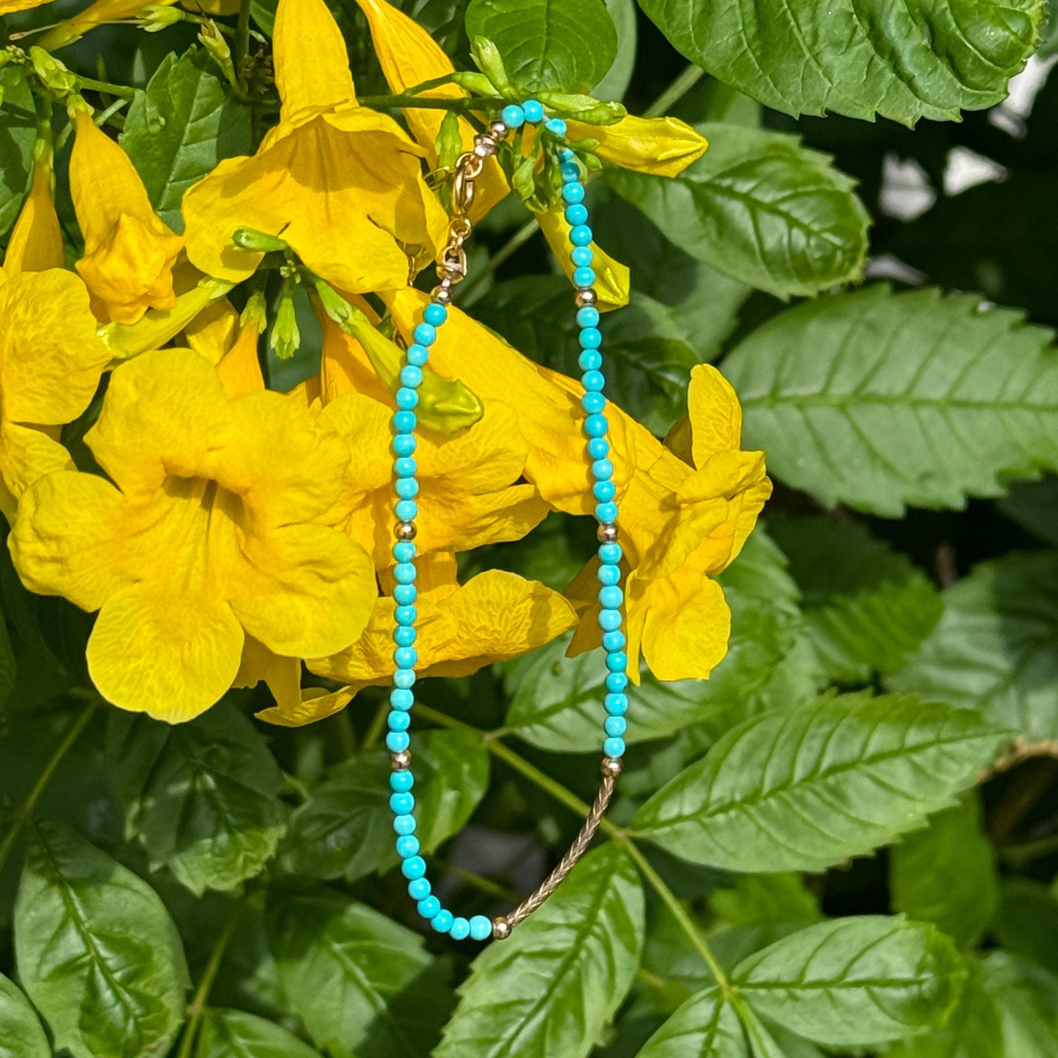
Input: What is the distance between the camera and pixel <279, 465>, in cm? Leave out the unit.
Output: 17.4
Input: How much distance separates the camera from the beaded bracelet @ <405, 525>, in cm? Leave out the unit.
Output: 18.5
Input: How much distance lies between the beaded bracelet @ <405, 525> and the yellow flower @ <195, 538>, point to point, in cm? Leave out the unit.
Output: 2.3
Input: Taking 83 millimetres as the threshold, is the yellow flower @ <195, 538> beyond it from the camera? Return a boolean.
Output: true
